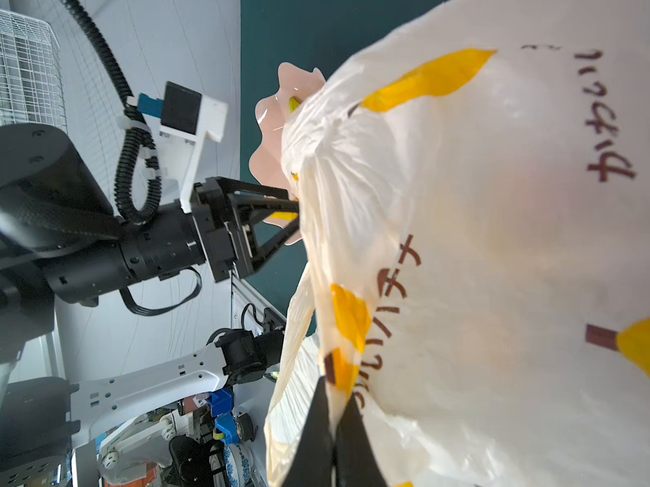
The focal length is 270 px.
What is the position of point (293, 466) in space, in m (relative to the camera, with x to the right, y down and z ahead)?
(-0.007, 0.046, 0.061)

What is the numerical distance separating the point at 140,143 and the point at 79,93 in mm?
517

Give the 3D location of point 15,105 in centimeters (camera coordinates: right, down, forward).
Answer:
(-56.2, -23.3, 48.8)

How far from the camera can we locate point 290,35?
501 millimetres

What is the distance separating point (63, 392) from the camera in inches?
13.68

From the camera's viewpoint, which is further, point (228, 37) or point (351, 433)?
point (228, 37)

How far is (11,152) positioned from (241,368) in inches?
16.60

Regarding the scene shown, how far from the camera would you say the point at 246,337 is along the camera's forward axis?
53.1cm

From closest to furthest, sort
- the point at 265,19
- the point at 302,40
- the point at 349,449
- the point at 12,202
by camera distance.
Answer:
the point at 349,449 → the point at 12,202 → the point at 302,40 → the point at 265,19

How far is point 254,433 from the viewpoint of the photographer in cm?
82.6

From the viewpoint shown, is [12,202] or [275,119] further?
[275,119]

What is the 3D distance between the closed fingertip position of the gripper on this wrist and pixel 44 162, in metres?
0.21

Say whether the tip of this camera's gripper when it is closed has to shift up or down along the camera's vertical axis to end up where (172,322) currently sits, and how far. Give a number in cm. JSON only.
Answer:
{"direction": "down", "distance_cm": 16.9}

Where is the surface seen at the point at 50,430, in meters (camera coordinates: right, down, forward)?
(-0.329, 0.209, 0.325)

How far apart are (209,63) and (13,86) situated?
1.179 feet

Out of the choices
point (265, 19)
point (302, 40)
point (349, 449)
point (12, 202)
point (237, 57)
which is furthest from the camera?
point (237, 57)

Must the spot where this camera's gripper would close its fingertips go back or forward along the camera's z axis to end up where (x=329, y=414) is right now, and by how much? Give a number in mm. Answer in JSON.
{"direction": "back", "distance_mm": 20}

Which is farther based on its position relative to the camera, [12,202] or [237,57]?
[237,57]

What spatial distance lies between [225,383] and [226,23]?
74.3 cm

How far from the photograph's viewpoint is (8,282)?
0.607 ft

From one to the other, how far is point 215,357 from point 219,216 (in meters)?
0.33

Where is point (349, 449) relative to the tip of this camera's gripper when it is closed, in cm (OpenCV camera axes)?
(0.2, -0.5, -3.0)

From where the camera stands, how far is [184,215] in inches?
9.09

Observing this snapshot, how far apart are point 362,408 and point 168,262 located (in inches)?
7.48

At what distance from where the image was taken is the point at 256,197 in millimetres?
239

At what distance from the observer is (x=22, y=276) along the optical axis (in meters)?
0.19

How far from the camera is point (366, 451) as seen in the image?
0.07 metres
